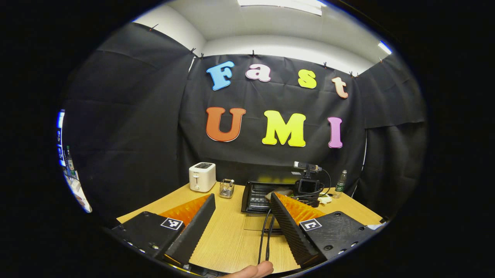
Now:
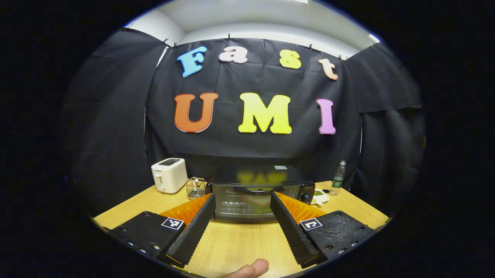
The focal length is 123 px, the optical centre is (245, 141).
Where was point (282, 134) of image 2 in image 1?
[297, 147]
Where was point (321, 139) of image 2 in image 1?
[330, 152]
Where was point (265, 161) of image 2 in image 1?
[282, 169]
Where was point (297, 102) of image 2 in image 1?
[312, 120]
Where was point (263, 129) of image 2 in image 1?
[282, 142]
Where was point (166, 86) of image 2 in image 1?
[197, 97]
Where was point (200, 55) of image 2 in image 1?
[228, 70]
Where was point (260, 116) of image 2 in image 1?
[280, 131]
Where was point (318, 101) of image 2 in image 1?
[329, 119]
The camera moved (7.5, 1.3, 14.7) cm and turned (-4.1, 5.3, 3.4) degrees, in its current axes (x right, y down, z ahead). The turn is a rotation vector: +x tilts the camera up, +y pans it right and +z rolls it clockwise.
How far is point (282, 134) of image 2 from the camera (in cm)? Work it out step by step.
Same point in image 1: (297, 147)
Lens distortion: small
Corrected for the turn = (297, 147) rotated by (4.1, -5.3, -3.4) degrees = (284, 135)
Shift in x = 284 - 282 = 2 px, too small to triangulate
Depth by eye ≈ 69.4 cm
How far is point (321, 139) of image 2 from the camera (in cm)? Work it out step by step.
Same point in image 1: (330, 152)
Lens distortion: too large to triangulate
Depth by eye ≈ 69.2 cm
